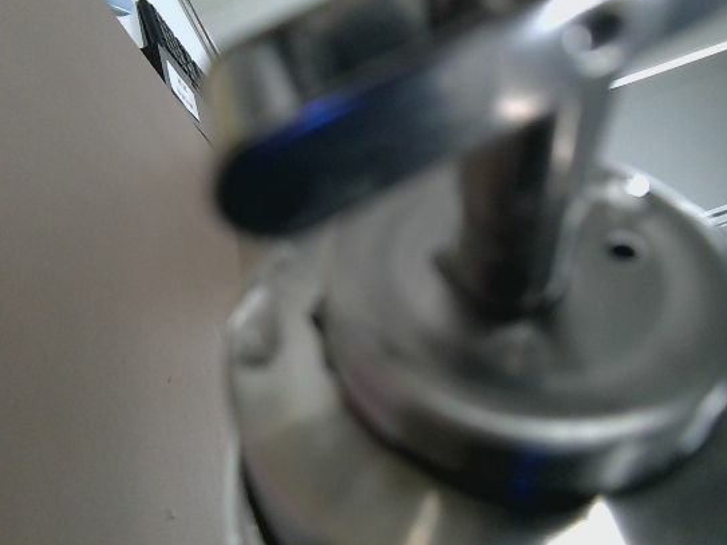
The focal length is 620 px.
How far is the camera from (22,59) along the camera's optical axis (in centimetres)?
38.8

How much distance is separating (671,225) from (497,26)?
91 mm

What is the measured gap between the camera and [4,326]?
0.30 m

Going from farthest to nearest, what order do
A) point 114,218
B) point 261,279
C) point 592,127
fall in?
point 114,218 > point 261,279 > point 592,127

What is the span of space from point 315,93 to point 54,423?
11.45 inches

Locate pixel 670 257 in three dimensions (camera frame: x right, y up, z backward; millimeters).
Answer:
(71, 3, -143)

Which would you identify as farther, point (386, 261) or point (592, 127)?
point (386, 261)

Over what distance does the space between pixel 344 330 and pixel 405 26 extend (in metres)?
0.07

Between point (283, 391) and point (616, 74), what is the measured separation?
0.09m

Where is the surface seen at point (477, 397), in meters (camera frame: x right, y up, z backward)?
(0.023, -0.025, -0.122)

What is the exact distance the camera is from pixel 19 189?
0.34 metres

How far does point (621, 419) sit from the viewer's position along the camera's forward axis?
0.12m

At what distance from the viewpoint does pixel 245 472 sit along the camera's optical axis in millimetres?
142

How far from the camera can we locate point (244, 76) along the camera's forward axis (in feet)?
0.25

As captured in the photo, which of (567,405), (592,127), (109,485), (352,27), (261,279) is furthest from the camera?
(109,485)

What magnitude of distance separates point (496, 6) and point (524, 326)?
7.2 cm

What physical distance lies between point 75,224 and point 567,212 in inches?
13.65

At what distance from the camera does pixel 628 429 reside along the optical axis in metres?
0.12

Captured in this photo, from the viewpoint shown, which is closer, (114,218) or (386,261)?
(386,261)

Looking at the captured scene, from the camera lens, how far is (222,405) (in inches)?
20.42

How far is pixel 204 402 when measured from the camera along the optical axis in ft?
1.59

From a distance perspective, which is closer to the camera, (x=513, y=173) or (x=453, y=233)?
(x=513, y=173)

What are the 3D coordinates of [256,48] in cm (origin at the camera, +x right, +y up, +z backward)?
(-1.4, 2.9, -8.0)
